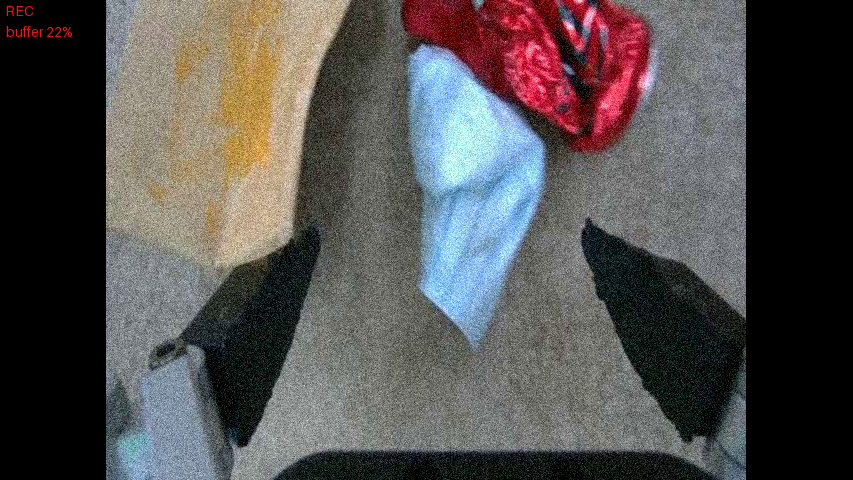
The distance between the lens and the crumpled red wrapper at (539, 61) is 16.1 centimeters.
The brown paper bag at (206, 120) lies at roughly 14.0 centimeters from the camera.
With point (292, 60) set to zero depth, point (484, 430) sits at 4.4 centimeters.
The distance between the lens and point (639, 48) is 14.6 centimeters.
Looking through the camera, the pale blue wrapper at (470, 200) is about 15.7 centimeters away.
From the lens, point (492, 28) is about 16.4 centimeters away.
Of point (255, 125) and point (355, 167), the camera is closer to point (255, 125).
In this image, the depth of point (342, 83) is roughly 20.6 centimeters.
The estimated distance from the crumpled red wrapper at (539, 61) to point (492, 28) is 2.7 centimeters.
